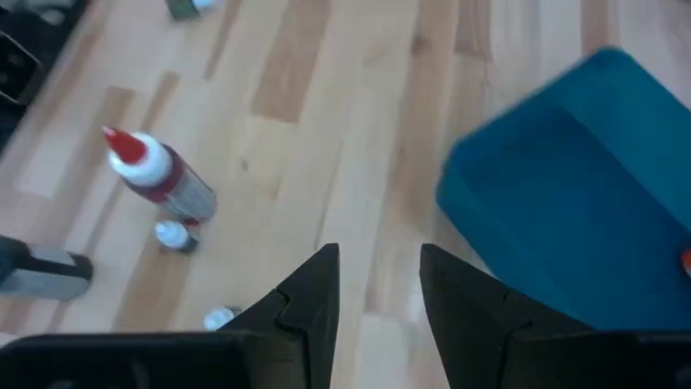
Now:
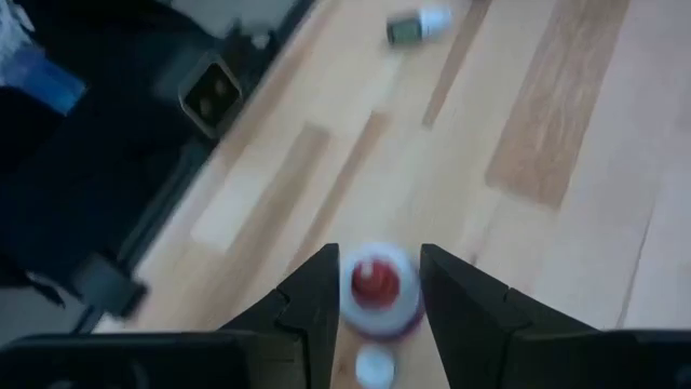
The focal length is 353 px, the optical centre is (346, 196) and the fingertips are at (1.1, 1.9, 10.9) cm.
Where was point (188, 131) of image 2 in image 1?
out of view
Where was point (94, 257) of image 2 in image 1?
out of view
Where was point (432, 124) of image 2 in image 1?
[211, 77]
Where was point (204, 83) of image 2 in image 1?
out of view
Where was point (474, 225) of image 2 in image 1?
[244, 142]
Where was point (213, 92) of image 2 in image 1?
[7, 63]
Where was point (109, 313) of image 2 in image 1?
out of view
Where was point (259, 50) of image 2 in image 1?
[54, 26]
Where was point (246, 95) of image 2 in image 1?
[48, 67]
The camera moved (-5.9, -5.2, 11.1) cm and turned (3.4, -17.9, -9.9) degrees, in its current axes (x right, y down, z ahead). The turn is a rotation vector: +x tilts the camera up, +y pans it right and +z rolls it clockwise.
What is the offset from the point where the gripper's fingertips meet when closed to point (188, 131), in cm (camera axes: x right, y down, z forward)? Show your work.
Same point in image 1: out of view, so can't triangulate
Estimated depth ≈ 26.1 cm
Right of the camera ≈ -11.8 cm
Down from the camera ≈ -4.9 cm
Offset = (right, down, depth) - fingertips = (-11.8, -4.9, 26.1) - (1.1, 1.9, 10.9) = (-12.9, -6.8, 15.2) cm
Would closing now pinch that exact spot? no
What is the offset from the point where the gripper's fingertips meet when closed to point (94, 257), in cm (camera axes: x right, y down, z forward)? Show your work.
Same point in image 1: out of view, so can't triangulate
Estimated depth ≈ 23.7 cm
Right of the camera ≈ -17.2 cm
Down from the camera ≈ 4.2 cm
Offset = (right, down, depth) - fingertips = (-17.2, 4.2, 23.7) - (1.1, 1.9, 10.9) = (-18.3, 2.3, 12.8) cm
Would closing now pinch that exact spot? no
